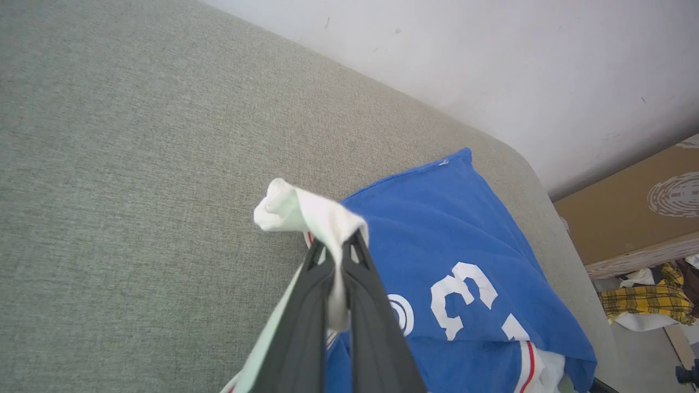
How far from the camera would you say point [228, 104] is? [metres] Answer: Its depth is about 0.252 m.
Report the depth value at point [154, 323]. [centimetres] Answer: It's about 15.6 cm away.
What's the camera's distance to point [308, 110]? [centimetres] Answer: Its depth is about 30.4 cm.
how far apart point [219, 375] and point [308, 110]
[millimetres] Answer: approx 249 mm
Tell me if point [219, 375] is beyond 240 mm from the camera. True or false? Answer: False.
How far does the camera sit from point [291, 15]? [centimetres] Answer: Approximately 47.7 cm.
